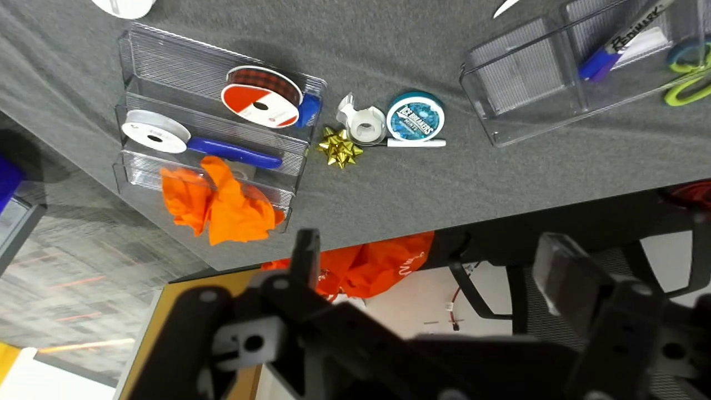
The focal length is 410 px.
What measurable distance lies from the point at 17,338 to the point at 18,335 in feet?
0.25

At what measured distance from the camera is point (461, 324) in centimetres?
175.3

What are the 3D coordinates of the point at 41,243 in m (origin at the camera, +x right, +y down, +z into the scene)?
(-1.671, 0.218, 2.176)

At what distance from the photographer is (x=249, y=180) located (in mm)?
629

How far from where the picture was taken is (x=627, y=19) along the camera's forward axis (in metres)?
0.45

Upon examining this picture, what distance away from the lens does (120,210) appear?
1.94m

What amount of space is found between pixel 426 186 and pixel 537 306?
0.79m

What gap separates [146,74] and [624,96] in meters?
0.63

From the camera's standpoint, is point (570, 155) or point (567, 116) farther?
point (570, 155)

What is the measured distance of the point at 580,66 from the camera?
0.50 metres

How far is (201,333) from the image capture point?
0.09m

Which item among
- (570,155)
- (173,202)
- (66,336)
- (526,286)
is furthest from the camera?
(66,336)

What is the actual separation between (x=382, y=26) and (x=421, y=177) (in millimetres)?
267

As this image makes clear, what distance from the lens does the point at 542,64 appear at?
505 mm

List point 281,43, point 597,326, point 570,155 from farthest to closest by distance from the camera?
point 570,155
point 281,43
point 597,326

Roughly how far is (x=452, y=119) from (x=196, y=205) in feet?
1.25

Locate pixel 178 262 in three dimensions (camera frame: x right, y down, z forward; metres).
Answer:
(-1.016, 0.345, 2.334)

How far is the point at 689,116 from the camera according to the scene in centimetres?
55.2

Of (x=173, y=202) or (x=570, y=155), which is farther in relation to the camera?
(x=570, y=155)

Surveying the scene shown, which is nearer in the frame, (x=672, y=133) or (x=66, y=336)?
(x=672, y=133)

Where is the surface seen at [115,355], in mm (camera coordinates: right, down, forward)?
(-2051, 1312, 3484)

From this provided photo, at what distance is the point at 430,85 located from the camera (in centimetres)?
54.0

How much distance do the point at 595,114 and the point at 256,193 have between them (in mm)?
486
